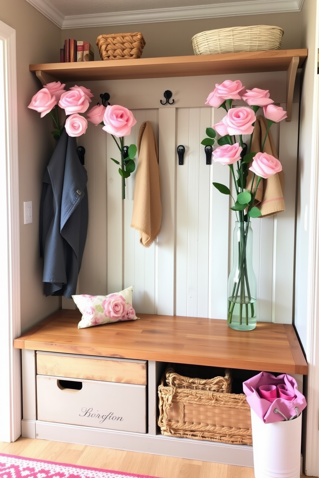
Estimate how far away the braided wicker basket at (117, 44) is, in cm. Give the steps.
Edge pixels: (97, 47), (145, 43)
Real size ≈ 24.1 cm
Size in pixels = sqrt((145 - 97)^2 + (47 - 43)^2) = 48 px
Focal length ≈ 450 px
Depth = focal length * real size / size in pixels = 450 * 24.1 / 48 = 225.9 cm
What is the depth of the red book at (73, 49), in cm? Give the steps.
Edge pixels: (73, 39), (73, 62)
Real size ≈ 12.0 cm
Size in pixels = 62 - 39 = 23 px
Depth = focal length * real size / size in pixels = 450 * 12.0 / 23 = 234.8 cm
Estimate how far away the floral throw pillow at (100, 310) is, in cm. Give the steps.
Edge pixels: (72, 298), (133, 288)
Real size ≈ 33.1 cm
Size in pixels = sqrt((133 - 72)^2 + (298 - 288)^2) = 62 px
Depth = focal length * real size / size in pixels = 450 * 33.1 / 62 = 240.2 cm
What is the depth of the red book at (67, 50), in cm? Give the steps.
Edge pixels: (67, 39), (66, 62)
Real size ≈ 12.3 cm
Size in pixels = sqrt((67 - 66)^2 + (62 - 39)^2) = 23 px
Depth = focal length * real size / size in pixels = 450 * 12.3 / 23 = 240.7 cm
